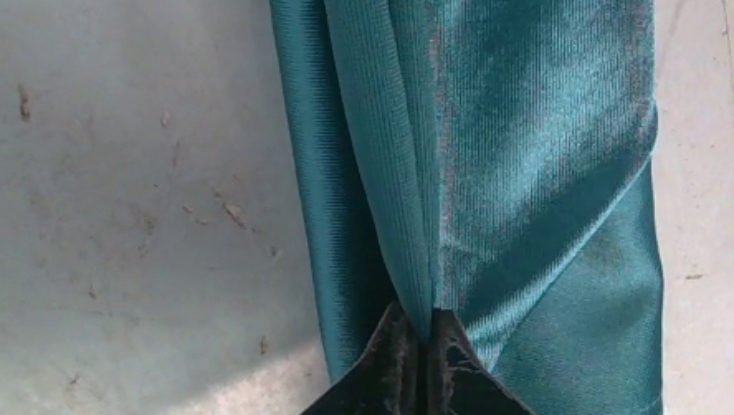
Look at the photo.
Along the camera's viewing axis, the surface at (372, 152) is 124mm out.
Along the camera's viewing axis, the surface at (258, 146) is 137mm out.
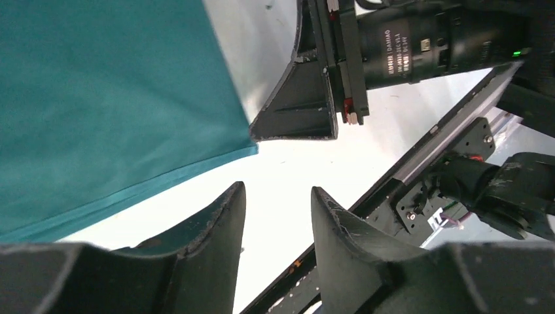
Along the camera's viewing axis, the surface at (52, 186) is 238mm out.
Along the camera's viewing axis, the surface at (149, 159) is 263mm out.
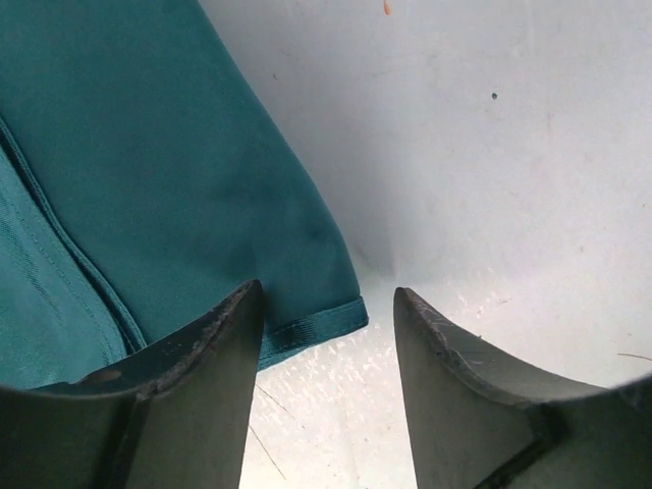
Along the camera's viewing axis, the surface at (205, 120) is 141mm out.
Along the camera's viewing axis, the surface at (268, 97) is 145mm out.
